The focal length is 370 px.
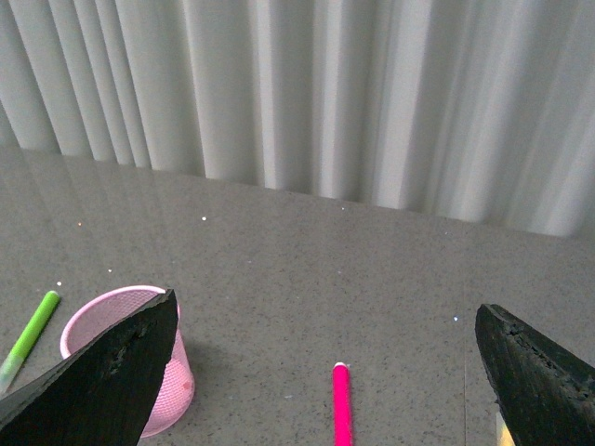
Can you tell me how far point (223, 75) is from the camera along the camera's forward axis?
641mm

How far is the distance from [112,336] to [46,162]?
36.85 inches

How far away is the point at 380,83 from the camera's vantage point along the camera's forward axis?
60.5 centimetres

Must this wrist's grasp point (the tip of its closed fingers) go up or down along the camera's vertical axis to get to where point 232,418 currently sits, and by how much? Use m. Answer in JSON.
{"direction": "down", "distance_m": 0.148}

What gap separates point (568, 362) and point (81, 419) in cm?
9.3

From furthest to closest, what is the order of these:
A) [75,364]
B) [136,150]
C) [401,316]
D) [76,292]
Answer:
[136,150] → [76,292] → [401,316] → [75,364]

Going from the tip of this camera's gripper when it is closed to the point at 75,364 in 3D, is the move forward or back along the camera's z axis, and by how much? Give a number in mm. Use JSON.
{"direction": "back", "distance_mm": 30}

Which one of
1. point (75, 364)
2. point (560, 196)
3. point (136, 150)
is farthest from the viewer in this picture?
point (136, 150)

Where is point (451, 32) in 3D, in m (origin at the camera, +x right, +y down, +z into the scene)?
(0.225, -0.285, 0.536)

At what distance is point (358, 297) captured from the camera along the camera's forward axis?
1.510 ft

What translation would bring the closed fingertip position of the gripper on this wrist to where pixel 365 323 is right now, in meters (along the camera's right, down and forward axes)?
(0.070, 0.088, 0.324)

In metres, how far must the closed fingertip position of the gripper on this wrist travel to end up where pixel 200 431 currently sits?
0.28

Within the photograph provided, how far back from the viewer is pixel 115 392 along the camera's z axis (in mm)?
72

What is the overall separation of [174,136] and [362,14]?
0.41m

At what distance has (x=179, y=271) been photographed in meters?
0.50

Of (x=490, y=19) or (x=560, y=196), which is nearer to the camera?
(x=490, y=19)

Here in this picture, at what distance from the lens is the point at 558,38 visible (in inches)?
20.12

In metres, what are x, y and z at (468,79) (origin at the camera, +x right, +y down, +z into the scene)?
(0.265, -0.230, 0.570)

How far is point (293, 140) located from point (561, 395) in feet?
2.10

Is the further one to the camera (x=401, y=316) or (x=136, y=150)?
(x=136, y=150)

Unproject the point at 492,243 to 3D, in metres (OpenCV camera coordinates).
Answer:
(0.299, 0.025, 0.566)

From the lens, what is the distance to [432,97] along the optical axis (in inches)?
22.85

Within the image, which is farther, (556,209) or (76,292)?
(556,209)

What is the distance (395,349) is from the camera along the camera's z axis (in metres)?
0.39

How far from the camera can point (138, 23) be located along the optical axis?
614 mm

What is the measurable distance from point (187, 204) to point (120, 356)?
0.62m

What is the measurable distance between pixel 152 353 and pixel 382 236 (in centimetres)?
52.2
